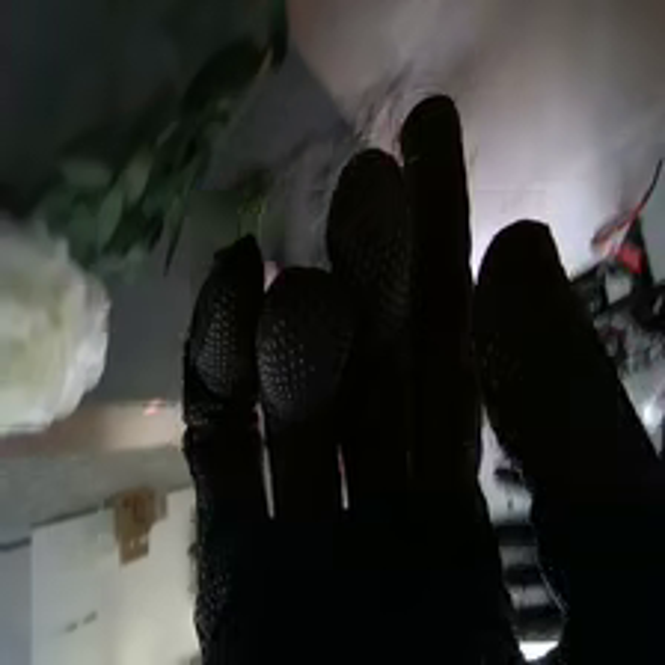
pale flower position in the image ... (46, 331)
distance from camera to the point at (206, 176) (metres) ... 0.148
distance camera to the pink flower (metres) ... pink flower not found
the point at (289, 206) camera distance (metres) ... 0.182
